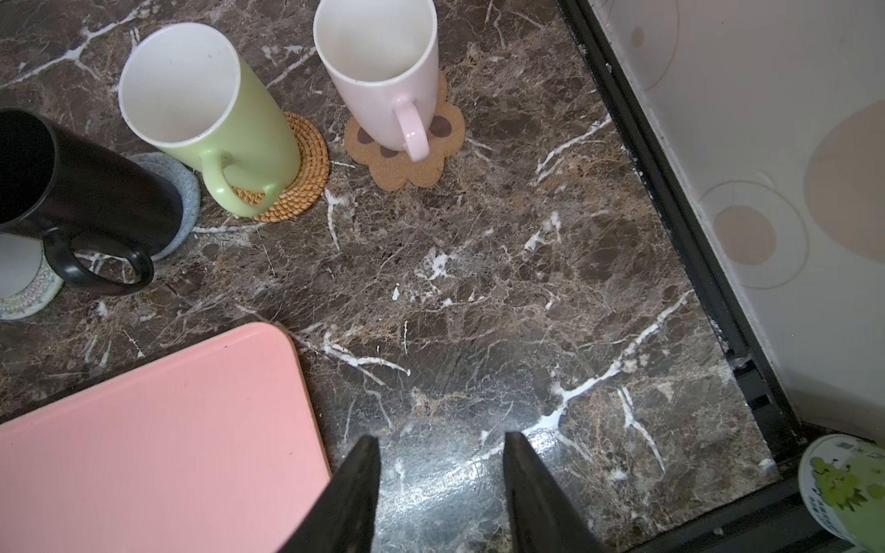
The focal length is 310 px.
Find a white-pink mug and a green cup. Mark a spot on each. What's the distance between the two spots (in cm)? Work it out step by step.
White-pink mug: at (373, 37), depth: about 24.0 cm
Green cup: at (198, 106), depth: about 24.6 cm
Difference across the image: about 14.8 cm
Depth difference = 24.6 - 24.0 = 0.6 cm
Total distance = sqrt(difference across the image^2 + depth difference^2) = sqrt(14.8^2 + 0.6^2) = 14.8 cm
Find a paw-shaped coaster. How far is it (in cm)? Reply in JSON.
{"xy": [394, 169], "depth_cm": 29.7}
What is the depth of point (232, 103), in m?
0.198
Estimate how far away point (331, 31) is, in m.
0.213
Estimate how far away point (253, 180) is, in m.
0.254
